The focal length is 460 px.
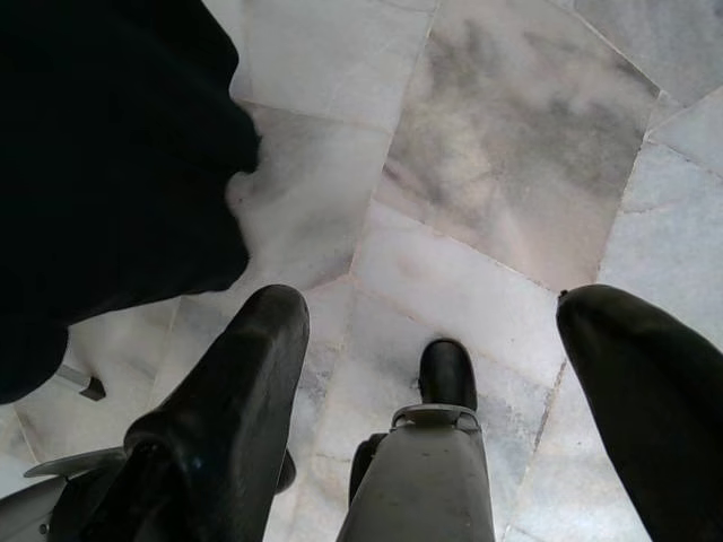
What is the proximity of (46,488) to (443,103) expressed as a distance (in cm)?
62.5

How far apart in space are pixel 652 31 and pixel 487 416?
21.45 inches

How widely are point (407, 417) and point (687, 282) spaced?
1.447ft

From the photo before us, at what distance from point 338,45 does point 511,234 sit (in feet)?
1.209

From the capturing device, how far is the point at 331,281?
25.58 inches

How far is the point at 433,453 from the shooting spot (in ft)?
0.899

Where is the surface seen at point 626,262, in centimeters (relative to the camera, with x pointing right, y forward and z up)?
(34.1, 58.2, 0.3)

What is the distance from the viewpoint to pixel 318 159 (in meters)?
0.661

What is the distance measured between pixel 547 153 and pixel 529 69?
4.59 inches

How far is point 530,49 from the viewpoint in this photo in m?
0.609

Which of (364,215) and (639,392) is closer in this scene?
(639,392)

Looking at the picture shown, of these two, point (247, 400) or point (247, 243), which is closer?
point (247, 400)

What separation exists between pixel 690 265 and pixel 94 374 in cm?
87.0

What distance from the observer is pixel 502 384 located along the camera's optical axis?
1.971 feet

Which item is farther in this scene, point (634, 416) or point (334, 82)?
point (334, 82)

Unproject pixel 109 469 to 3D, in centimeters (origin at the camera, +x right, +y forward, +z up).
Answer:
(-22.0, 39.3, -17.8)

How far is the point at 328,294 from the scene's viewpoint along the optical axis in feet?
2.133

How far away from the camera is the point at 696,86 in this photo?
57.3 cm

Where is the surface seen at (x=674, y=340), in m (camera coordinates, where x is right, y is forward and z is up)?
(0.049, 0.070, -0.012)

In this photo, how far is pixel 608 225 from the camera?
58.7 centimetres

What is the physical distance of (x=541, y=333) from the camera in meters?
0.595
